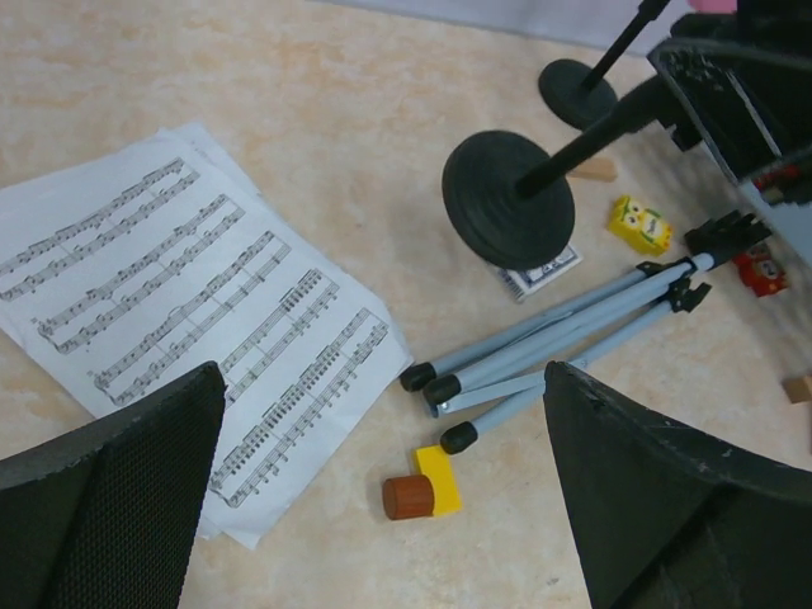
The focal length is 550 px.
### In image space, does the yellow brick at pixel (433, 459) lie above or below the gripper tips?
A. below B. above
A.

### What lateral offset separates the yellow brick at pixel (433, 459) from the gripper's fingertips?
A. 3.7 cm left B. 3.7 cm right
B.

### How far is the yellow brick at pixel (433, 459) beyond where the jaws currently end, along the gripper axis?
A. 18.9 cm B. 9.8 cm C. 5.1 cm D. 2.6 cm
B.

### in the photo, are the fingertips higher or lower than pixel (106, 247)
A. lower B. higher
A.

